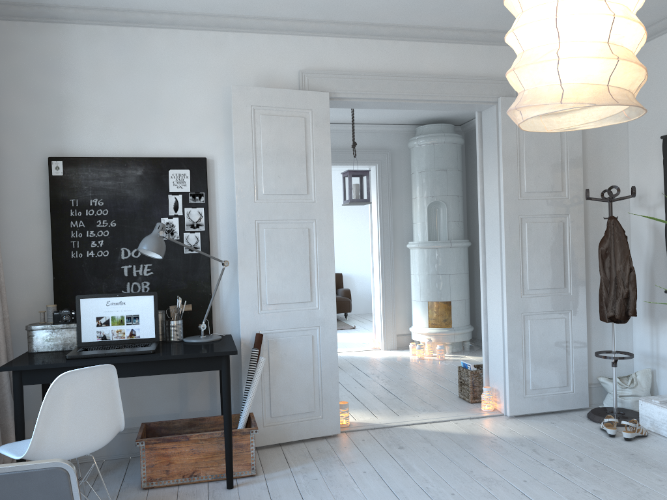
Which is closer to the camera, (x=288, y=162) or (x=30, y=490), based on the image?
(x=30, y=490)

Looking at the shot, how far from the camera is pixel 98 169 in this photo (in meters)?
3.60

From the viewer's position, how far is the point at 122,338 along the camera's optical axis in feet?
10.9

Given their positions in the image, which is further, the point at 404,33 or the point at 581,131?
the point at 581,131

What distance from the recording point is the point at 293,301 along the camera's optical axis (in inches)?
150

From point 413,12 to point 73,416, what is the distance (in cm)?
311

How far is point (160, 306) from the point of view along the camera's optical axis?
3.69 m

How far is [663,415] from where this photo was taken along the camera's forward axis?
3739mm

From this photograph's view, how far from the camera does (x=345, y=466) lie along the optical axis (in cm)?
341

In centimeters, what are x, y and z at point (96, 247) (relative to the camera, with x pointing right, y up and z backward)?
(-148, 8, -360)

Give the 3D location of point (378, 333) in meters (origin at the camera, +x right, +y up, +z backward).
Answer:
(0.58, -0.92, -7.34)

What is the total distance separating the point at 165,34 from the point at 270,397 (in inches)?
96.7

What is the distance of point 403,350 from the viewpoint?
717 centimetres

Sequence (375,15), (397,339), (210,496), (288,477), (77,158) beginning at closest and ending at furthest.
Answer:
(210,496)
(288,477)
(77,158)
(375,15)
(397,339)

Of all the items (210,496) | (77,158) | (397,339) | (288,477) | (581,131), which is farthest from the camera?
(397,339)

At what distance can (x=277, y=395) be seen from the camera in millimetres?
3783

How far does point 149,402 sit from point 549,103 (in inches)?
126

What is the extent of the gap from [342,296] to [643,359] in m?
6.40

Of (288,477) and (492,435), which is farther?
(492,435)

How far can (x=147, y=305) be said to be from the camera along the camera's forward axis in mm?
3363

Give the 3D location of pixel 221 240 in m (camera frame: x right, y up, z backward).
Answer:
(-0.75, 0.13, -3.83)

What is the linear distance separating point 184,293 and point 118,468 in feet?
3.68

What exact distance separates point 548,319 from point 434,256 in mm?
2578
